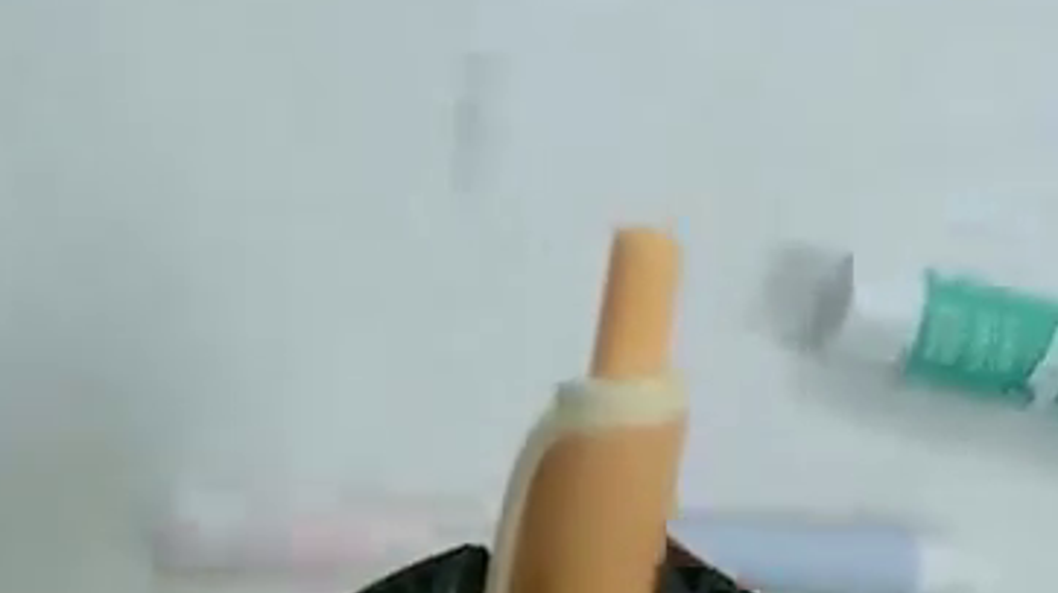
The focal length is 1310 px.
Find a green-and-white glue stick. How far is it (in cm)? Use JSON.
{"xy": [965, 334], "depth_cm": 24.4}
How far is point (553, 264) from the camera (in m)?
0.248
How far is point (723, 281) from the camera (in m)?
0.251
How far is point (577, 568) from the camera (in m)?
0.125
